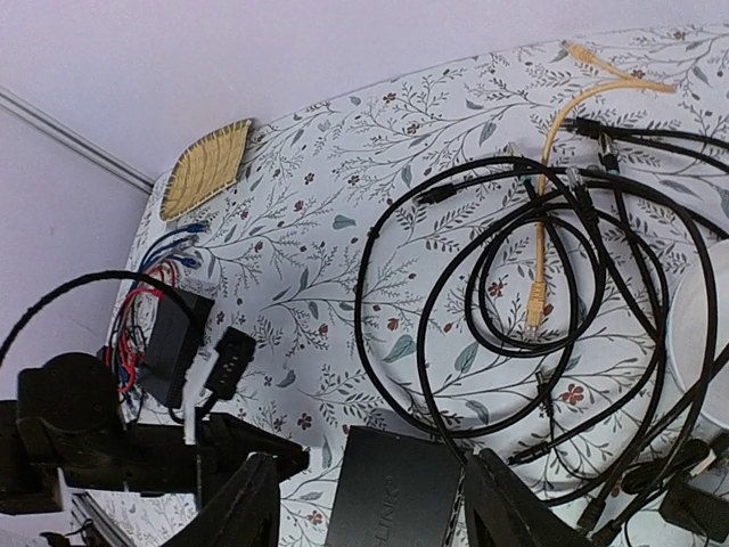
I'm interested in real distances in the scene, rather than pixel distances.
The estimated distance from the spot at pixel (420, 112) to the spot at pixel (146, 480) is 45.2 cm.
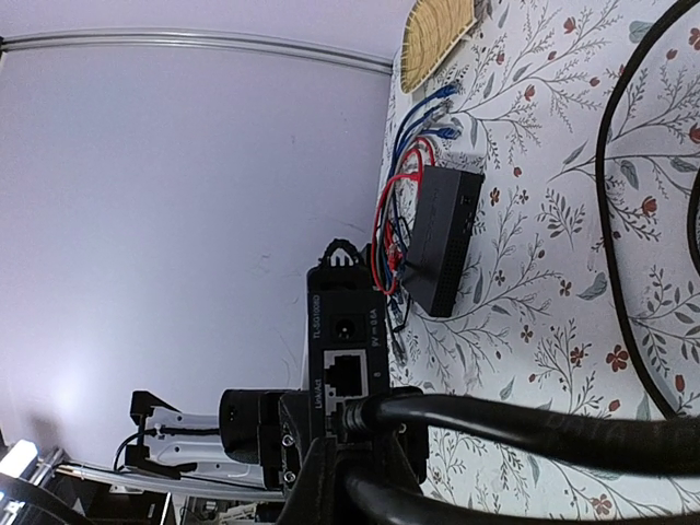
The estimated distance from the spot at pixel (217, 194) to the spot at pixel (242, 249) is 12.3 cm.
